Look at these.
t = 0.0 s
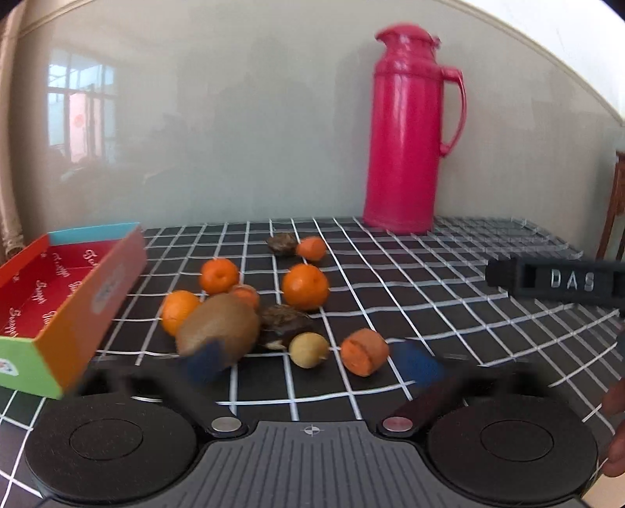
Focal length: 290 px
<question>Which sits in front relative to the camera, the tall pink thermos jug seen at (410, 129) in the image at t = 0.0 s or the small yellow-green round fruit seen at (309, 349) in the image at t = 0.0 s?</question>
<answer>The small yellow-green round fruit.</answer>
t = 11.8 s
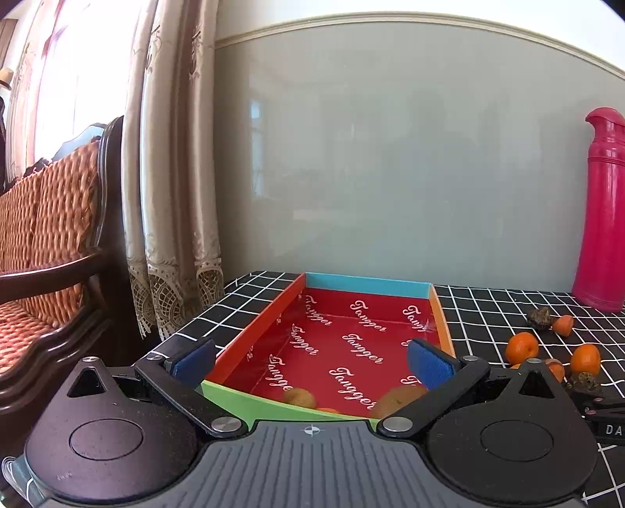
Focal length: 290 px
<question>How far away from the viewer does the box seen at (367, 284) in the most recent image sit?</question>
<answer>About 14.6 inches.</answer>
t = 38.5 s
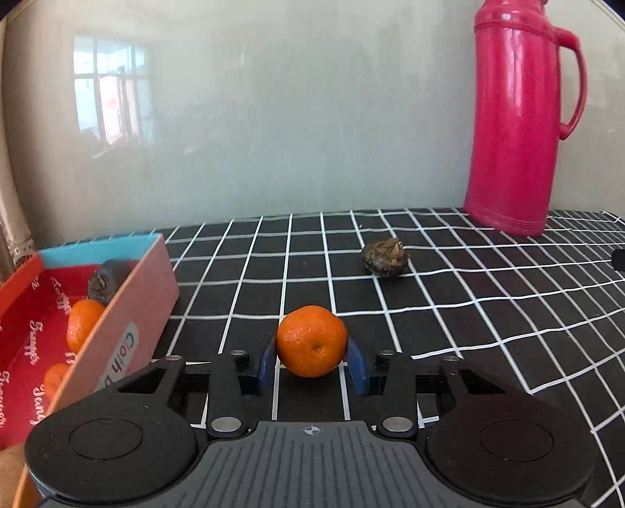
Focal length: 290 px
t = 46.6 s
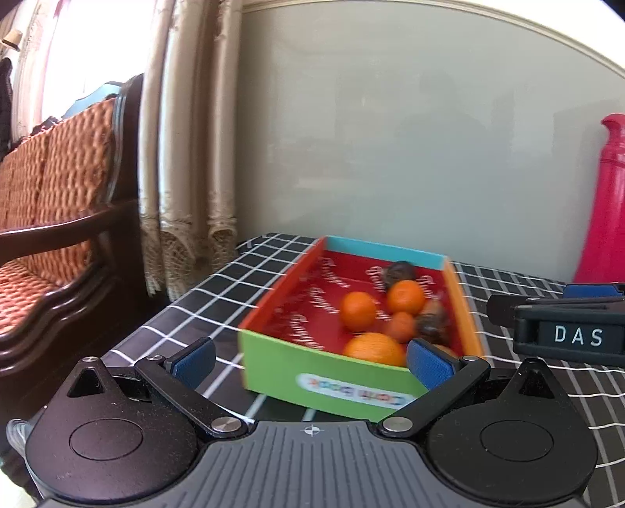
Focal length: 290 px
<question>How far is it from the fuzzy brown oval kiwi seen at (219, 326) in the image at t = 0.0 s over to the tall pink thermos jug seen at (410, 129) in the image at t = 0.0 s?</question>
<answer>About 16.8 inches.</answer>
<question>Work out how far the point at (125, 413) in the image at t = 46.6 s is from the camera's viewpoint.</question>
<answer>About 2.2 inches.</answer>
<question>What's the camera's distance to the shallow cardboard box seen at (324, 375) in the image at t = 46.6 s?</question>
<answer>About 7.0 inches.</answer>
